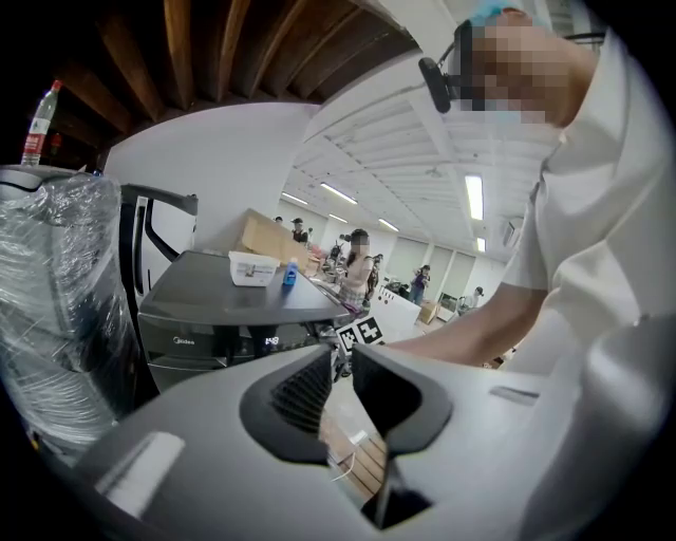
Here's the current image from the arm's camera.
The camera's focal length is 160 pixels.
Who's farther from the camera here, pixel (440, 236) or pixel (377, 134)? pixel (440, 236)
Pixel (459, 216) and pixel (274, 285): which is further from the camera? pixel (459, 216)
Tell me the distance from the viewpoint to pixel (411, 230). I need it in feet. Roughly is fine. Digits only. 15
